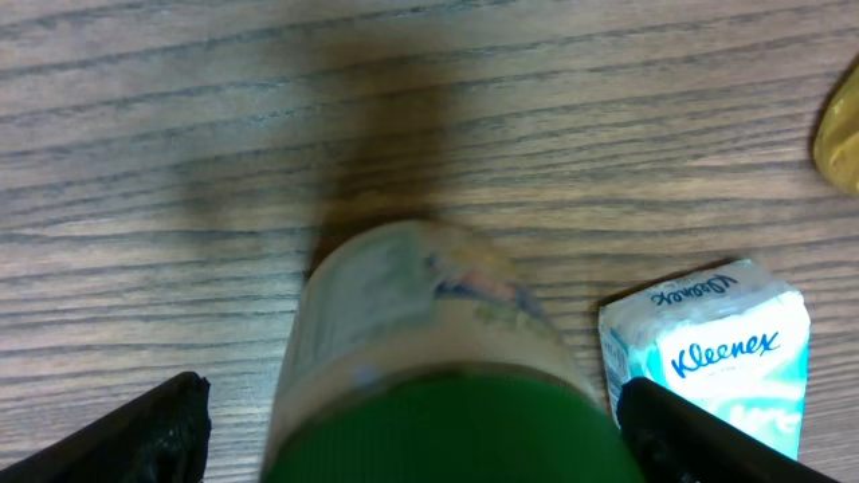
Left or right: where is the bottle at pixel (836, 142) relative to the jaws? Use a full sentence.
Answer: Measured against the claw, the bottle at pixel (836, 142) lies right.
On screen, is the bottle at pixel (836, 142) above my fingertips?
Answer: Yes.
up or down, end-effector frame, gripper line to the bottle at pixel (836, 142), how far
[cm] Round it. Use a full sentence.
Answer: In the end effector's frame, the bottle at pixel (836, 142)'s up/down displacement from the approach line is 5 cm up.
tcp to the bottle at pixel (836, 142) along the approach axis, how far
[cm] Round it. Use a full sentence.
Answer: The along-axis distance from the fingertips to the bottle at pixel (836, 142) works out to 5 cm.
